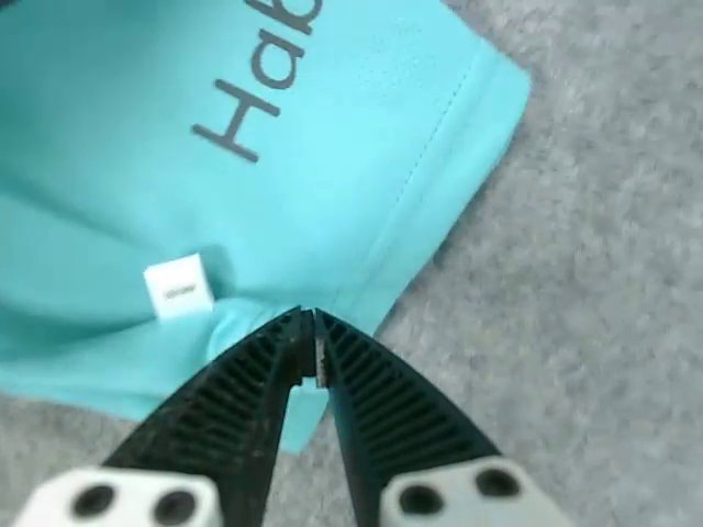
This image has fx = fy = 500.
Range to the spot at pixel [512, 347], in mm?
178 millimeters
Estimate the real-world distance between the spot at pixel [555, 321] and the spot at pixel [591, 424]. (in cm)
5 centimeters
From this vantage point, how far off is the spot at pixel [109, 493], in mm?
73 millimeters
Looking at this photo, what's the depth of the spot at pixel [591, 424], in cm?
19 centimeters
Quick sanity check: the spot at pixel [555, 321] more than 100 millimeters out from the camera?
yes
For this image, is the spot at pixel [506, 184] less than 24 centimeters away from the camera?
yes
